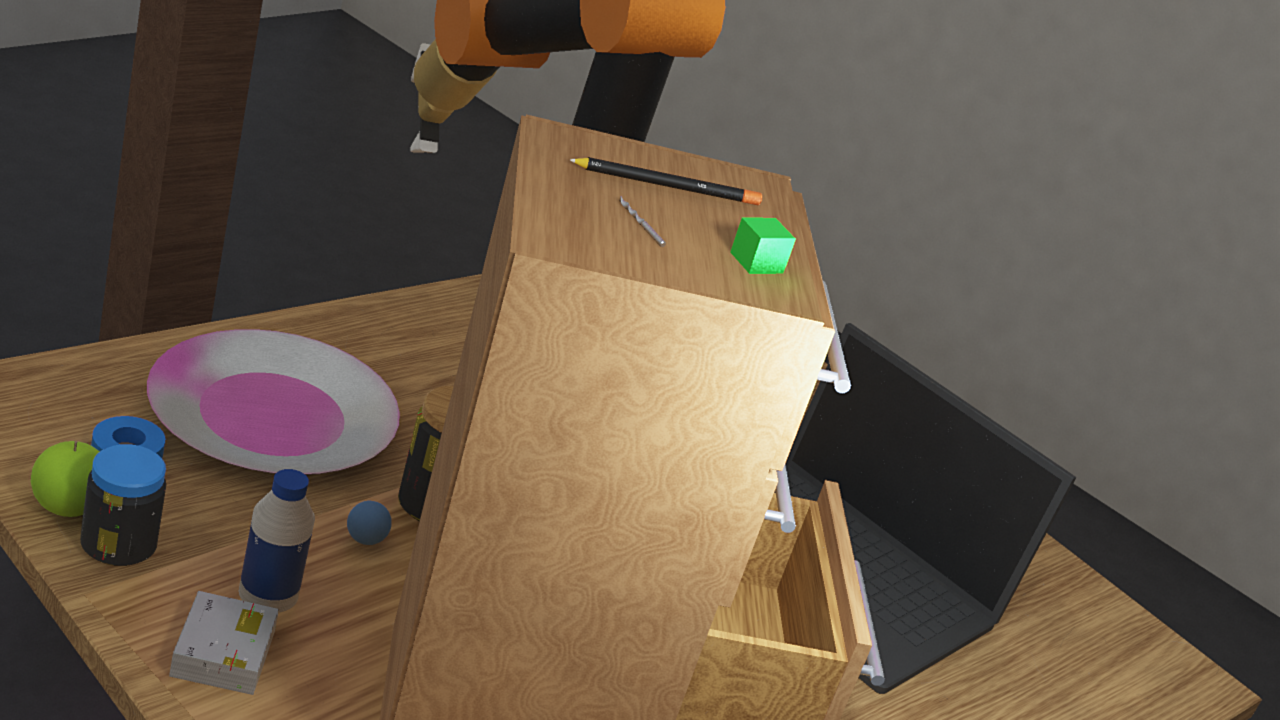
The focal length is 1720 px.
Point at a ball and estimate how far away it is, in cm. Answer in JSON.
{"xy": [369, 522], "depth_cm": 164.5}
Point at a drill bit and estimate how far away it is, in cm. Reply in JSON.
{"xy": [643, 223], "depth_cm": 121.0}
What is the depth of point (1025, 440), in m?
4.079
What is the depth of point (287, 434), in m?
1.782
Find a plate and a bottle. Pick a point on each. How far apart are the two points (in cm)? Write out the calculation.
Plate: at (273, 401), depth ~ 182.5 cm
Bottle: at (278, 543), depth ~ 151.3 cm
Difference across the image ~ 13.7 cm
Depth difference = 182.5 - 151.3 = 31.2 cm
Straight-line distance = sqrt(difference across the image**2 + depth difference**2) = sqrt(13.7**2 + 31.2**2) = 34.1 cm
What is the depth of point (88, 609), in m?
1.498
